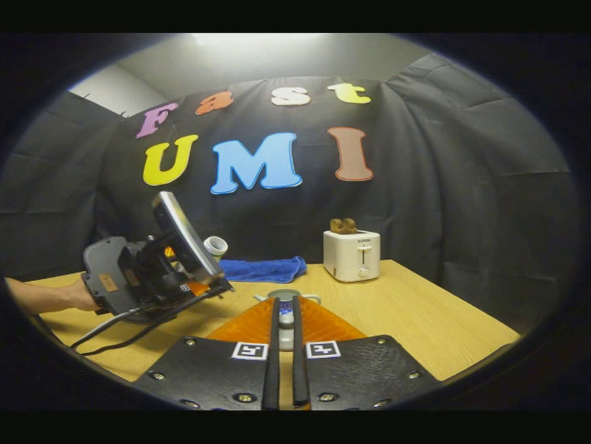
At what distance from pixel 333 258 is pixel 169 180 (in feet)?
2.71

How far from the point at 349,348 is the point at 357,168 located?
0.76 m

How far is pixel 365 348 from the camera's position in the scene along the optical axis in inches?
2.32

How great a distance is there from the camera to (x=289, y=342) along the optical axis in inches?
3.33

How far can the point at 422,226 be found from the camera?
2.233 feet

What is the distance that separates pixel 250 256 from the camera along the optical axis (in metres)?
0.74

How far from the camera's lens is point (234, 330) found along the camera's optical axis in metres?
0.08

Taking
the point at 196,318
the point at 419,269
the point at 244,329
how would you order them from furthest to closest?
the point at 419,269 > the point at 196,318 > the point at 244,329

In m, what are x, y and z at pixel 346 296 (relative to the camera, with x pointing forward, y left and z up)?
(0.411, -0.130, -0.201)

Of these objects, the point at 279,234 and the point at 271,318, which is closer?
the point at 271,318

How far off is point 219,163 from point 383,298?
0.81 meters

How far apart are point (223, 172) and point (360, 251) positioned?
62.8 centimetres

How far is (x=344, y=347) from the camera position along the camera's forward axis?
0.204 feet

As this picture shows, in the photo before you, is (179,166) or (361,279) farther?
(179,166)

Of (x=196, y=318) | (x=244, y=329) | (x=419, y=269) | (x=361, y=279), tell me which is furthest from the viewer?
(x=419, y=269)

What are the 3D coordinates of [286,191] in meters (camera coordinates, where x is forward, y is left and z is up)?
(0.723, 0.033, 0.135)

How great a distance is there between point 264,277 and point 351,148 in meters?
0.66

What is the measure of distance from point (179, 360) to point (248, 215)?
2.328ft

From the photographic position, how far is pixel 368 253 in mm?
482

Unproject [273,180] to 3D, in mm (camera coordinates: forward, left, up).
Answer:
(722, 83, 188)

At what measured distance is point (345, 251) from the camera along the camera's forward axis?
490 mm

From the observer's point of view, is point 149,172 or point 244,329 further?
point 149,172

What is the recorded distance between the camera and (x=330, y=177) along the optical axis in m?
0.72
